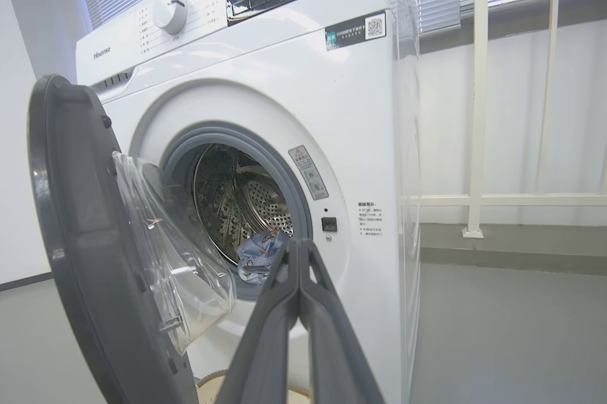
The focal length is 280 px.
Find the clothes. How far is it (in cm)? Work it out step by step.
Position in the image: (259, 255)
Endpoints: (242, 280), (271, 230)
Size in the image = √((271 − 242)² + (280 − 230)²) = 58 px
Physical size ≈ 11.5 cm
Depth = focal length × physical size ÷ size in the image = 280 × 11.5 ÷ 58 = 55.5 cm
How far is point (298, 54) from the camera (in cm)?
32.5
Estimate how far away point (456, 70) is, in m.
0.907
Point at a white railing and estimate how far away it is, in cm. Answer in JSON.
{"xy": [479, 168], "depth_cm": 90.6}
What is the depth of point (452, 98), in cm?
93.4
